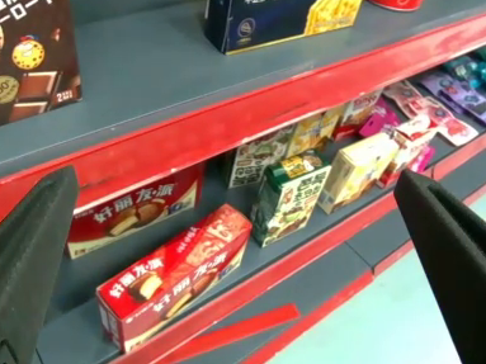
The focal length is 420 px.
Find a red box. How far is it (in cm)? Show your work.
Position in the image: (154, 289)
Edges: (104, 326), (249, 221)
Apparent span = sqrt((249 - 104)^2 + (326 - 221)^2) = 179 px
Physical span: about 22.9 cm
Distance = focal length * physical span / apparent span = 420 * 22.9 / 179 = 53.7 cm
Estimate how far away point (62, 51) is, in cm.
24.3
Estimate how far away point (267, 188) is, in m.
0.60
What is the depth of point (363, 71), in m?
0.37
